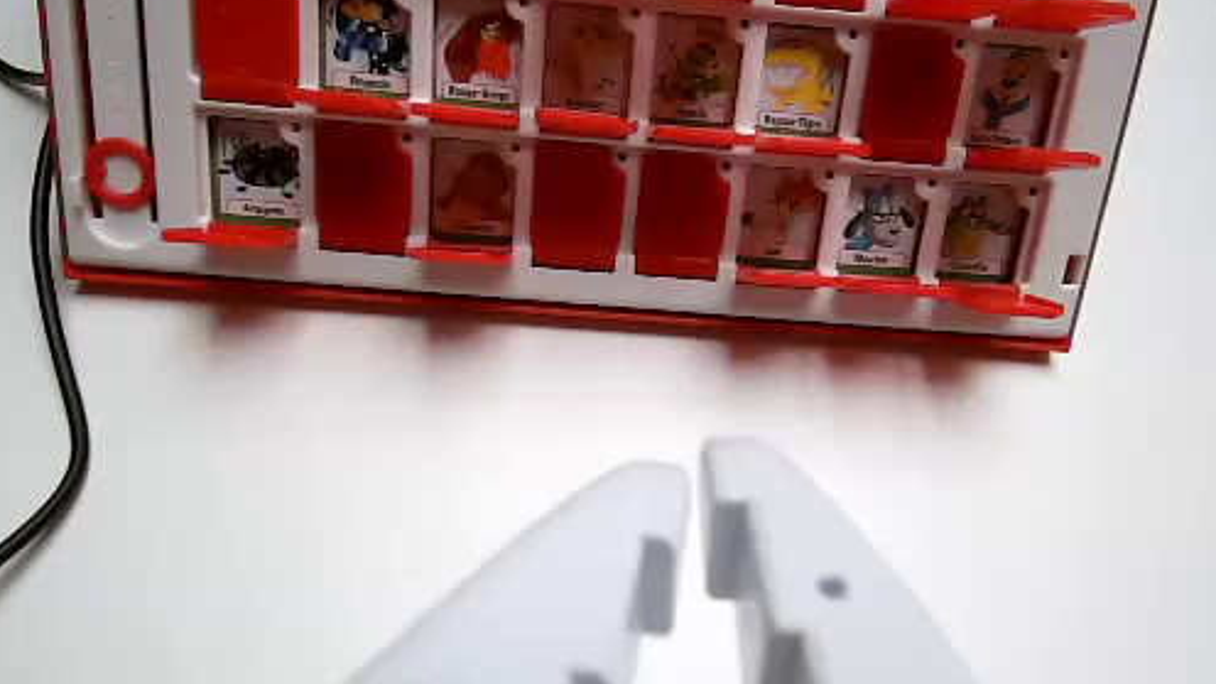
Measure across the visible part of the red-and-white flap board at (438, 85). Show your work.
Actual span ≈ 30.5 cm
Opposite edges: (55, 85), (1133, 85)
Span in pixels = 1133 − 55 = 1078 px
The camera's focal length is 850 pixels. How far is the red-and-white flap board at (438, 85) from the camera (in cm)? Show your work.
Depth = focal length × actual span / span in pixels = 850 × 30.5 / 1078 = 24.0 cm
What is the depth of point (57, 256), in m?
0.264
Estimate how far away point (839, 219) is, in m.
0.258
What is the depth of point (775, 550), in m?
0.082
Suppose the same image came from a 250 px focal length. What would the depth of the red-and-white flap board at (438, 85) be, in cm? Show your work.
Depth = focal length × actual span / span in pixels = 250 × 30.5 / 1078 = 7.1 cm
